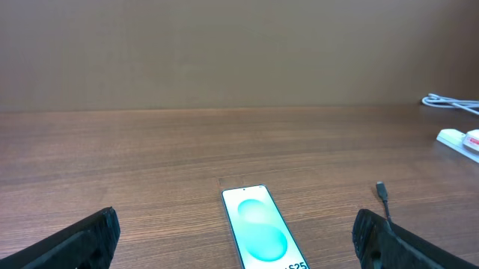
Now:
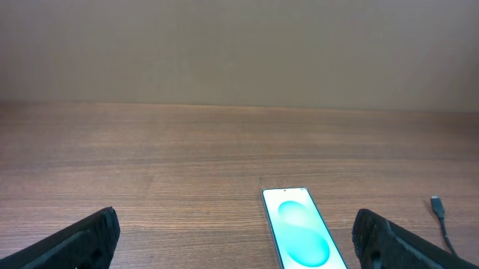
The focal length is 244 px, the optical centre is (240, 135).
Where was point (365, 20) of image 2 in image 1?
[312, 21]
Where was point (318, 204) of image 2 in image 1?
[276, 199]
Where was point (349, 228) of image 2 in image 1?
[306, 220]
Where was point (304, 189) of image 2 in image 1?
[263, 186]
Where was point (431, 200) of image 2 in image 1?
[376, 186]
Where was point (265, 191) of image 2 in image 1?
[224, 192]
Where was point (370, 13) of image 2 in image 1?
[316, 15]
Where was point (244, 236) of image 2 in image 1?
[204, 239]
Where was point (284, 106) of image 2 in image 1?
[242, 106]
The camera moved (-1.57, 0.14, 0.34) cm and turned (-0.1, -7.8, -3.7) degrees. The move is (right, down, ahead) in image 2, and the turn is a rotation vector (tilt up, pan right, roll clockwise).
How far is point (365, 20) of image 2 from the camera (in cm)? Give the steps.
Same point in image 1: (312, 21)
Lens distortion: small
With the camera's turn undone = (312, 21) rotated by (0.1, 7.8, 3.7) degrees = (358, 21)
Parallax in x = 358 - 365 = -7 px, too small to triangulate
Depth ~ 54.5 cm
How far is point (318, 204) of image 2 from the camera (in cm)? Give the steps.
Same point in image 1: (276, 199)
Lens distortion: small
With the camera's turn undone = (276, 199) rotated by (0.1, 7.8, 3.7) degrees = (306, 204)
Parallax in x = 306 - 318 = -12 px
Pixels from centre = 306 - 240 = 66 px
Depth = (focal length * move right - pixels from centre * move ahead) / parallax = (244 * (-1.57) - 66 * 0.34) / (-12) = (-383.08 - 22.44) / (-12) = -405.52 / (-12) = 33.8 cm
